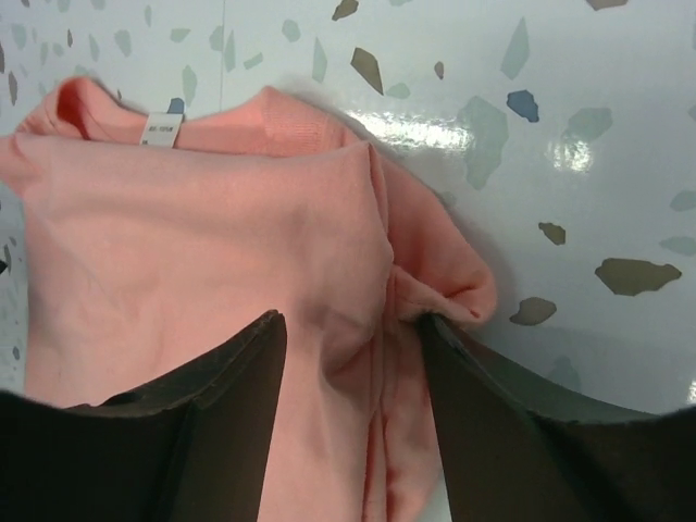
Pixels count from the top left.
sideways move to the salmon fabric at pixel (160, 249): Left: 86 mm
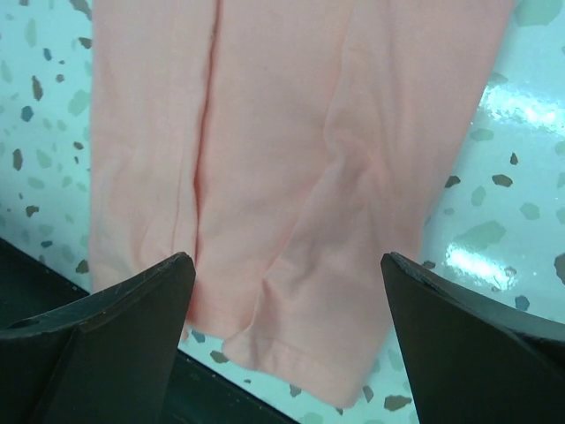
sideways move to the salmon fabric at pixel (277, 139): Left: 7 mm
